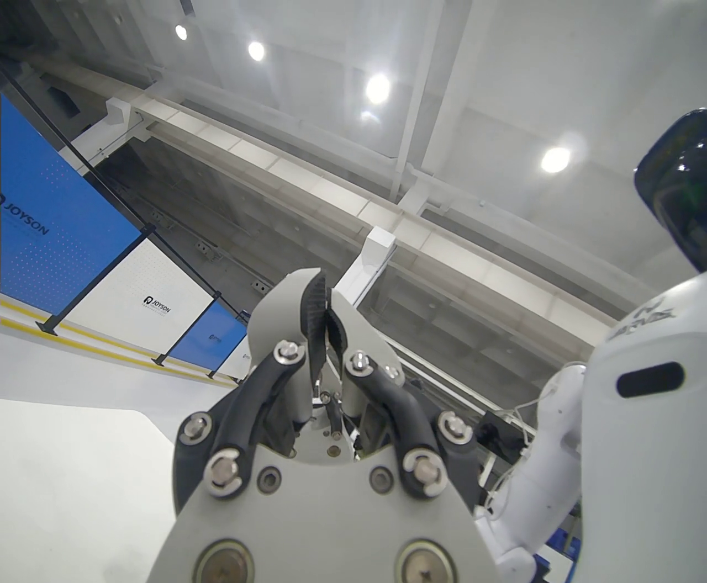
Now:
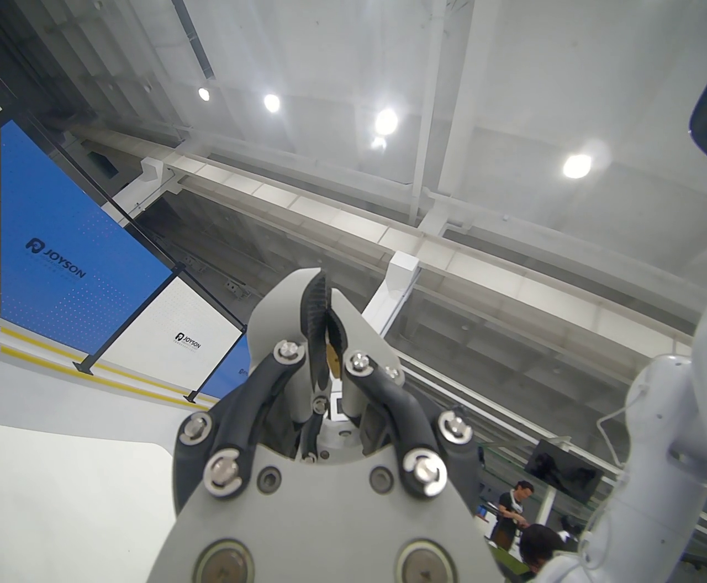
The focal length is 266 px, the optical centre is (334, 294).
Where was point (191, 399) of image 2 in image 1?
[159, 363]
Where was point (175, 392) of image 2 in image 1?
[143, 355]
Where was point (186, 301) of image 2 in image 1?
[155, 264]
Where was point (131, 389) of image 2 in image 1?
[97, 351]
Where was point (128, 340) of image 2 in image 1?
[94, 302]
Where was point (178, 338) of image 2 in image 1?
[146, 301]
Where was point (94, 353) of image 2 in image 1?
[58, 313]
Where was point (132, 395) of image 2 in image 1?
[98, 357]
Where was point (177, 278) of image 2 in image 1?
[146, 240]
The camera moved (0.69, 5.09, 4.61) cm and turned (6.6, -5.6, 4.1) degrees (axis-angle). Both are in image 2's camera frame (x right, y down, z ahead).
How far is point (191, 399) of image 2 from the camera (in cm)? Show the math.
Match in image 1: (159, 363)
Lens distortion: small
Without the rotation = (159, 363) rotated by (-6.6, 5.6, -4.1) degrees = (194, 403)
Shift in y = 403 - 399 = 4 px, too small to triangulate
Estimated depth ~ 319.9 cm
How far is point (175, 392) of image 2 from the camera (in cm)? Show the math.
Match in image 1: (143, 355)
Lens distortion: small
Without the rotation = (143, 355) rotated by (-6.6, 5.6, -4.1) degrees = (180, 396)
Shift in x = 180 - 175 = 5 px, too small to triangulate
Estimated depth ~ 299.8 cm
